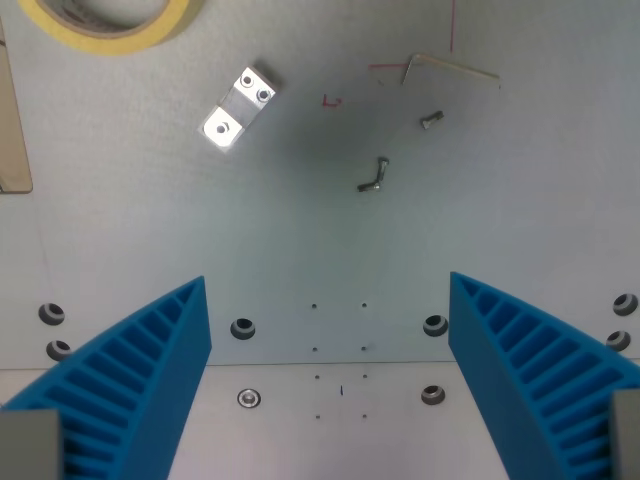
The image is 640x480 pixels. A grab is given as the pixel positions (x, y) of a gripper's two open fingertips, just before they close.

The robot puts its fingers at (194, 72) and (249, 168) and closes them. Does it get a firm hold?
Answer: Yes

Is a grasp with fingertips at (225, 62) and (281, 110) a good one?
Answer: Yes

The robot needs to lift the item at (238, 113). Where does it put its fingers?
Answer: [[210, 81], [267, 129]]

